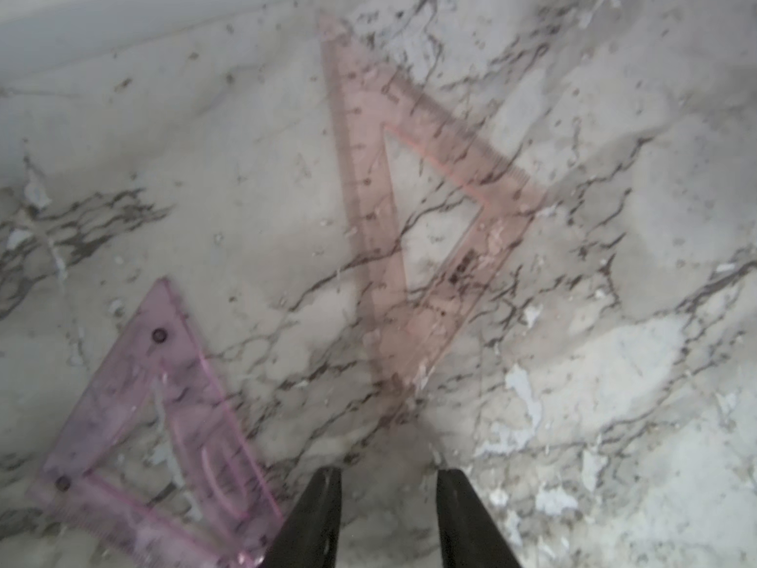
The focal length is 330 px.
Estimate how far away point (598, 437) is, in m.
0.103
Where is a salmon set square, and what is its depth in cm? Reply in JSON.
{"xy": [359, 177], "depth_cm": 10.0}
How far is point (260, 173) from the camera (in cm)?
9.9
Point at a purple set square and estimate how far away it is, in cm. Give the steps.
Location: (213, 456)
Endpoints: (88, 383), (273, 495)
Span in the image = √((273 − 88)² + (495 − 383)²) = 216 px
Real span ≈ 6.3 cm
Distance from the camera = focal length × real span / span in the image = 330 × 6.3 / 216 = 9.6 cm
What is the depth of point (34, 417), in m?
0.097
